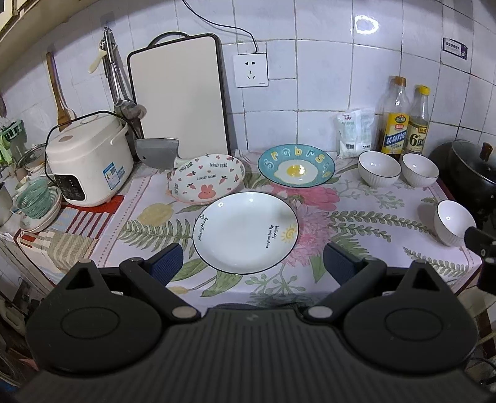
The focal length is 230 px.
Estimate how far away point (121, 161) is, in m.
0.60
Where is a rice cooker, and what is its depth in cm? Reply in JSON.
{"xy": [90, 161], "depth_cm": 47.9}
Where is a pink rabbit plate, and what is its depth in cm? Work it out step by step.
Pixel: (206, 179)
Opposite edges: (168, 190), (244, 168)
Apparent span = √((244 − 168)² + (190 − 168)²) = 79 px
Actual span ≈ 20.2 cm
Depth = focal length × actual span ÷ apparent span = 230 × 20.2 ÷ 79 = 58.8 cm
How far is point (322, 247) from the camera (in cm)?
42.2
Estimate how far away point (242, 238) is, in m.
0.46
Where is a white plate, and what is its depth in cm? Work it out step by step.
Pixel: (245, 231)
Opposite edges: (194, 247), (297, 219)
Apparent span = √((297 − 194)² + (247 − 219)²) = 107 px
Actual span ≈ 20.4 cm
Depth = focal length × actual span ÷ apparent span = 230 × 20.4 ÷ 107 = 43.9 cm
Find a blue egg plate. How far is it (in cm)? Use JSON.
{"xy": [296, 165], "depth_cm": 62.8}
